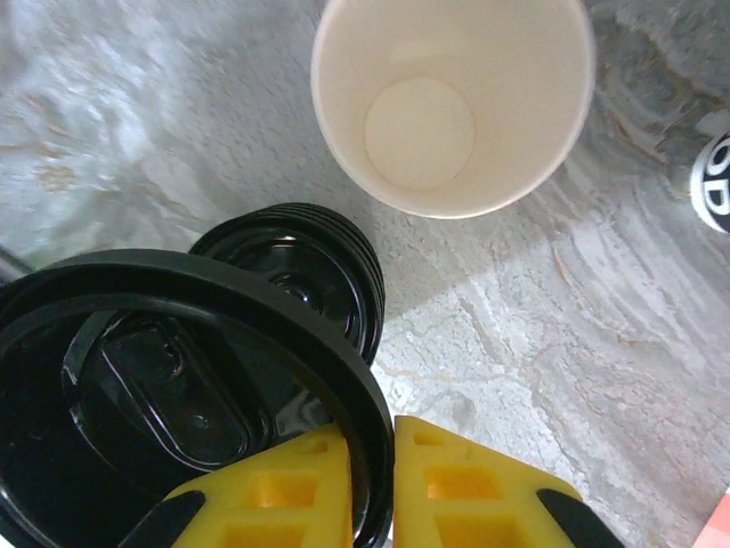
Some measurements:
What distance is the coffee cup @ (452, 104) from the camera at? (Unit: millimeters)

244 mm

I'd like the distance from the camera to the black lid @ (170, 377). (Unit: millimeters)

99 mm

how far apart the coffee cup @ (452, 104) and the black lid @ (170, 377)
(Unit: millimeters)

206 mm

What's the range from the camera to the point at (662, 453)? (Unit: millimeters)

267 mm

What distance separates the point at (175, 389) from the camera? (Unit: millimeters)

101 mm

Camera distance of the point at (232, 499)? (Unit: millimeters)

63 mm

